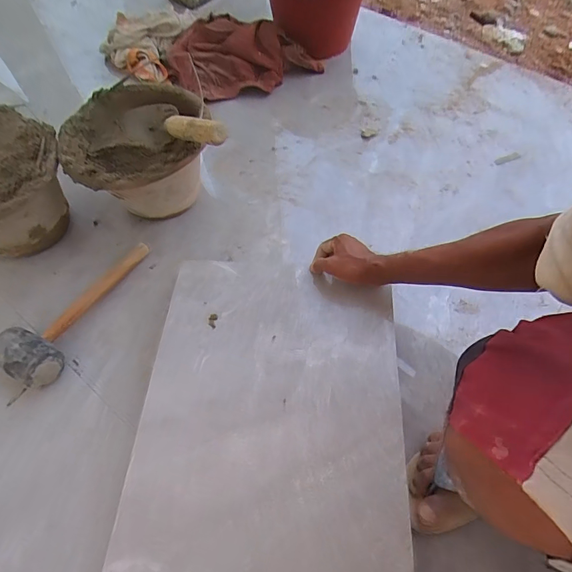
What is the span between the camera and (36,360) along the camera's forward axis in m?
0.59

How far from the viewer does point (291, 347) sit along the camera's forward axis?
0.59 meters

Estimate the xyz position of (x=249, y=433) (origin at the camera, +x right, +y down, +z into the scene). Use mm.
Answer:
(-49, 196, 529)

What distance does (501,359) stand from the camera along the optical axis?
0.23 m

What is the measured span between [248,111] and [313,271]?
52.2 cm

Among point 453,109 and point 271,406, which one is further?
point 453,109

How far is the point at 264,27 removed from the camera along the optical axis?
92.2 centimetres

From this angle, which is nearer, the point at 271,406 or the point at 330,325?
the point at 271,406

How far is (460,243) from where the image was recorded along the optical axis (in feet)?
1.68

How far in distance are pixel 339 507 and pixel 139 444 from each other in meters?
0.27

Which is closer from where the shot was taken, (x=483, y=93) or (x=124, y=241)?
(x=124, y=241)

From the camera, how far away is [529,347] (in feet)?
0.75

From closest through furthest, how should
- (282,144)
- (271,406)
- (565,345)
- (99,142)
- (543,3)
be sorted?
(565,345) < (271,406) < (99,142) < (282,144) < (543,3)

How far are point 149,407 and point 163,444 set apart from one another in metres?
0.06

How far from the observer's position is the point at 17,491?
0.57 meters

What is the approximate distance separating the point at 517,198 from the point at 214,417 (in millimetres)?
703

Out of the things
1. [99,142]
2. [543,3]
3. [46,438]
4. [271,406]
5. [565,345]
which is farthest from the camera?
[543,3]

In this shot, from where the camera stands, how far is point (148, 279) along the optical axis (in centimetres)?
73.4

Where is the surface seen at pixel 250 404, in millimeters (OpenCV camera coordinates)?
(-49, 164, 549)

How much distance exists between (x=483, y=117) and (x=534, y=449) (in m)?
0.91

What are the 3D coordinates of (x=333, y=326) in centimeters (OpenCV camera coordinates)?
(7.3, 6.2, 60.7)

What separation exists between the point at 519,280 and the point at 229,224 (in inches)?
19.98

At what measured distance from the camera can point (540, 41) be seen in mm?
1476
